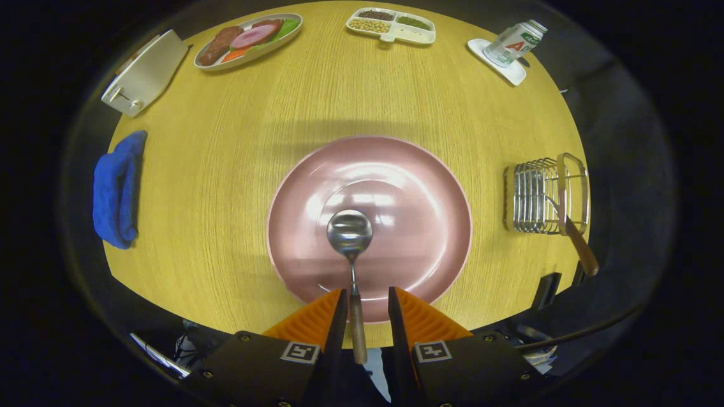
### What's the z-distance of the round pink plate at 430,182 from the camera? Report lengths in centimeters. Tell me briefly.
21.5 centimetres, roughly.

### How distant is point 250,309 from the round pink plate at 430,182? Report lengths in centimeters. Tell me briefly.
About 27.1 centimetres apart.

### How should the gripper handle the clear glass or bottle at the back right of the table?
Grip it gently around its sides and keep it upright so that it doesn't slip, break or spill.

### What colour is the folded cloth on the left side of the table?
Bright blue

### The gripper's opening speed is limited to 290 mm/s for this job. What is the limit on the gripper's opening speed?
290 mm/s

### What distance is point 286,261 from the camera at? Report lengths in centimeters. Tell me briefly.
Maybe 19.1 centimetres.

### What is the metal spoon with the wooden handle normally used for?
It is normally used for scooping, stirring or serving food.

